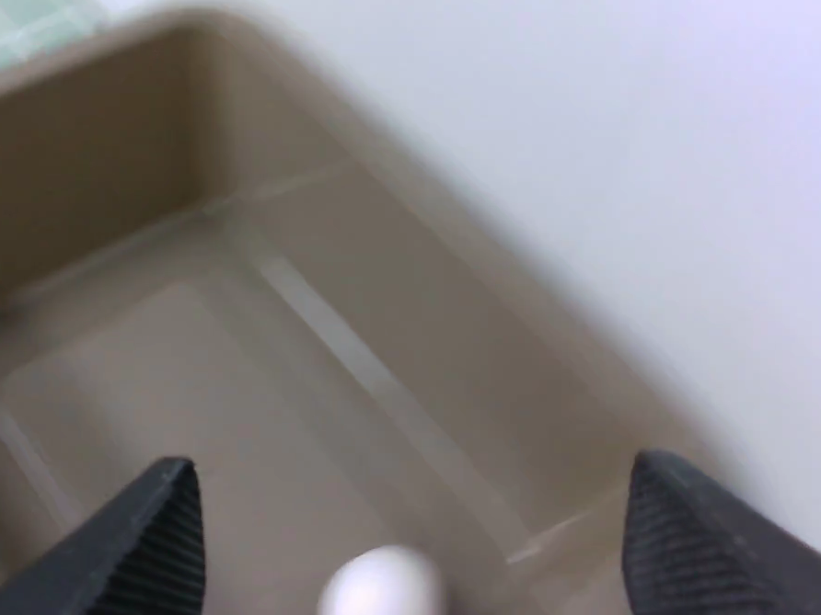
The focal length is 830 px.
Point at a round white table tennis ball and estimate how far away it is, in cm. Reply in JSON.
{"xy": [388, 584], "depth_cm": 29.1}
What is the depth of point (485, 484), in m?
0.352
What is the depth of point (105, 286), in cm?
38.7
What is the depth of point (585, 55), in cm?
25.7
